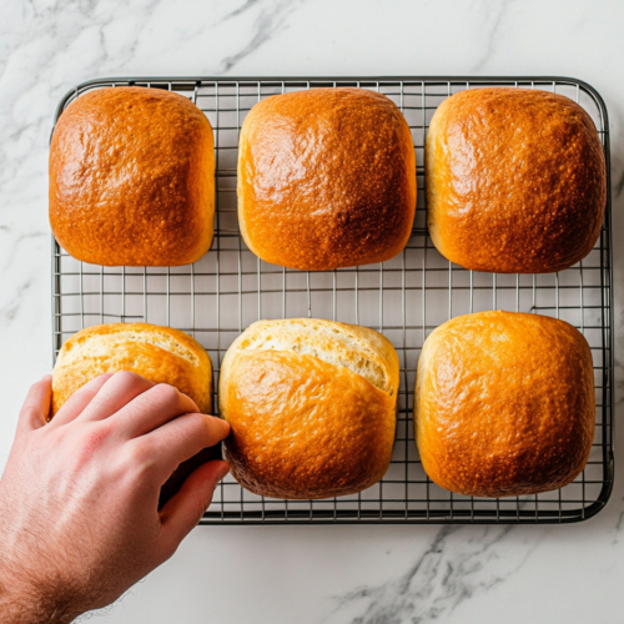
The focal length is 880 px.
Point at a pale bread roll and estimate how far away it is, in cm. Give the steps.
Position in the image: (134, 358)
Opposite edges: (58, 357), (210, 363)
Size in pixels = √((210 - 58)² + (363 - 357)²) = 152 px
True size ≈ 8.9 cm
Depth = focal length × true size / size in pixels = 880 × 8.9 / 152 = 51.5 cm
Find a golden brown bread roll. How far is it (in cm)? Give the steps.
Position in the image: (504, 404)
Opposite edges: (468, 493), (541, 316)
Size in pixels = √((541 - 468)² + (493 - 316)²) = 191 px
True size ≈ 11.0 cm
Depth = focal length × true size / size in pixels = 880 × 11.0 / 191 = 50.7 cm
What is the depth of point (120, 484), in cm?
46.1
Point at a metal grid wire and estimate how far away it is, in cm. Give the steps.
Position in the image: (360, 302)
Opposite edges: (60, 111), (610, 407)
Size in pixels = √((610 - 60)² + (407 - 111)²) = 625 px
True size ≈ 40.5 cm
Depth = focal length × true size / size in pixels = 880 × 40.5 / 625 = 57.0 cm
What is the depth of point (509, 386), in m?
0.501
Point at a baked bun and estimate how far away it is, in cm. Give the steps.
Position in the image: (514, 181)
Opposite edges: (468, 90), (560, 270)
Size in pixels = √((560 - 468)² + (270 - 90)²) = 202 px
True size ≈ 11.8 cm
Depth = focal length × true size / size in pixels = 880 × 11.8 / 202 = 51.4 cm
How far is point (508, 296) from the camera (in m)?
0.573
